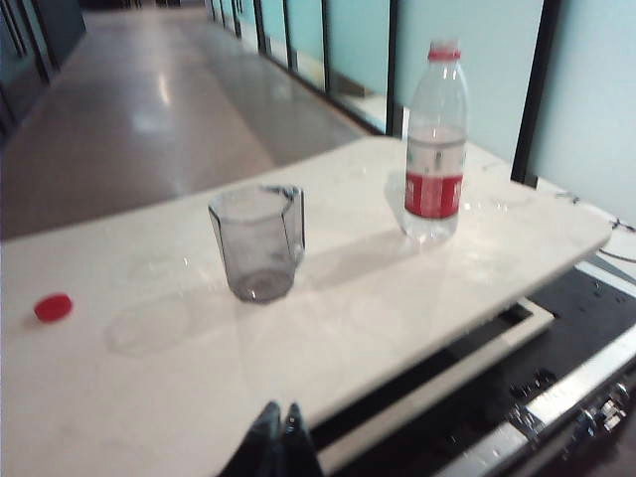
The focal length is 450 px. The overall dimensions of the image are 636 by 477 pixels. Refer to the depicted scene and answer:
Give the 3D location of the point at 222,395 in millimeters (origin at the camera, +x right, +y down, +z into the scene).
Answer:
(-84, 125, 364)

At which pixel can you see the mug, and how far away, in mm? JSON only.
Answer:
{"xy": [259, 241], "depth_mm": 415}

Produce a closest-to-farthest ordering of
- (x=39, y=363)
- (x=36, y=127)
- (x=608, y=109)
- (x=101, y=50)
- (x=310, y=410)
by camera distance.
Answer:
1. (x=310, y=410)
2. (x=39, y=363)
3. (x=608, y=109)
4. (x=36, y=127)
5. (x=101, y=50)

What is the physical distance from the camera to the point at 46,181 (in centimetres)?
239.0

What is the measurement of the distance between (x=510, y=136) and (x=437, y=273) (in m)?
1.398

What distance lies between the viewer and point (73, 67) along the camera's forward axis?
467.5 cm

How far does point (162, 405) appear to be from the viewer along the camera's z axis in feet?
1.173

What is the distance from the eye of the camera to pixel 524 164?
160.4 centimetres

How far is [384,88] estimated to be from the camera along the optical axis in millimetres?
2541

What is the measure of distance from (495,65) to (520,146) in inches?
13.13

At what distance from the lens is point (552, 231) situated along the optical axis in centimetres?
55.6

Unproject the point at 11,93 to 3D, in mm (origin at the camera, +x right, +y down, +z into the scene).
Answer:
(-2180, -1009, 3122)

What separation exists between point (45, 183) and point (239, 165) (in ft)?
3.294

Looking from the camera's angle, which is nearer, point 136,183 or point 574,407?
point 574,407

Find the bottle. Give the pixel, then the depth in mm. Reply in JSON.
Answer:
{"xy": [436, 144], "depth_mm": 479}

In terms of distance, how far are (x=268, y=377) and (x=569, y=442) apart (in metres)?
0.406

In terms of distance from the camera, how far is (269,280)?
0.446 m

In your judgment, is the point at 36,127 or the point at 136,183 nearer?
the point at 136,183

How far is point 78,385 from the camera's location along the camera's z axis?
379mm
